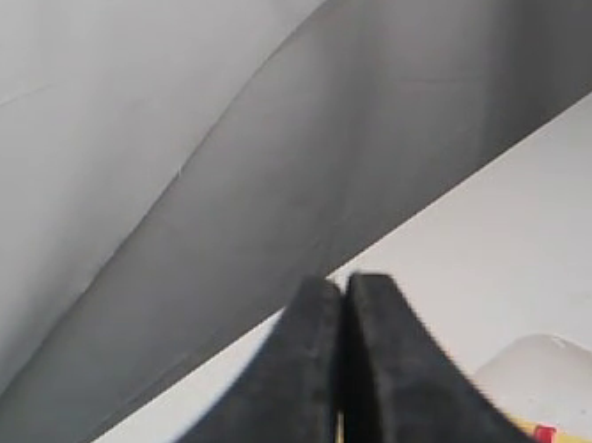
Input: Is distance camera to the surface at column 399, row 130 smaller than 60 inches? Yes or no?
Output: yes
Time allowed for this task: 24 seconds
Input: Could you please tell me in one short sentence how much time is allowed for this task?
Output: The time allowed for this task is 24 seconds.
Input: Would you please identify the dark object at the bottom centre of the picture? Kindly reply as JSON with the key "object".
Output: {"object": "robot gripper fingers"}
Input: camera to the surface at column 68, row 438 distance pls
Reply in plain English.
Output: 38 inches.
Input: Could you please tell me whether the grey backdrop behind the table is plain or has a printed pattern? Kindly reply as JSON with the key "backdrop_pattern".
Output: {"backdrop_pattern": "plain"}
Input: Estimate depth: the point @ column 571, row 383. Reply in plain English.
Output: Maybe 23 inches.
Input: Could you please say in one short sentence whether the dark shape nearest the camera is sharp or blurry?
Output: The dark shape nearest the camera looks blurry.
